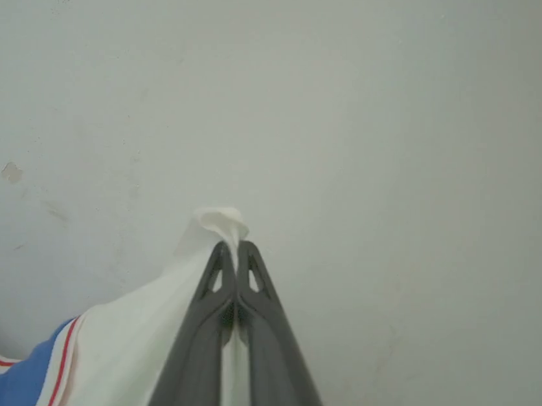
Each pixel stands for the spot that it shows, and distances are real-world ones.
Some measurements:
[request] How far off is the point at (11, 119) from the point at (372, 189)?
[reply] 26 cm
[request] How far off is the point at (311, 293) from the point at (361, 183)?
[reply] 9 cm
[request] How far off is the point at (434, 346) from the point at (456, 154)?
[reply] 14 cm
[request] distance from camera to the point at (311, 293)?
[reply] 24 cm
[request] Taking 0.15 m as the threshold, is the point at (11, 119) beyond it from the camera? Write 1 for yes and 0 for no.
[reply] 1
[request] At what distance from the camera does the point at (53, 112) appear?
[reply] 22 cm
